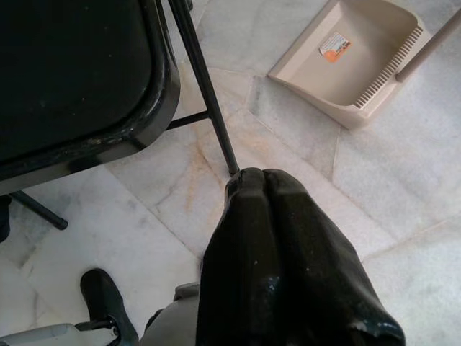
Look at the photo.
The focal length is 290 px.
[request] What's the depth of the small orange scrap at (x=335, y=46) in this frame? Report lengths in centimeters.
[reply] Roughly 64.2 centimeters.
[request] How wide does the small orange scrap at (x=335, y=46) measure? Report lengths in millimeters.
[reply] Roughly 43 millimeters.
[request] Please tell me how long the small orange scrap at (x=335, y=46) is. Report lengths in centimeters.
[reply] Roughly 6.1 centimeters.
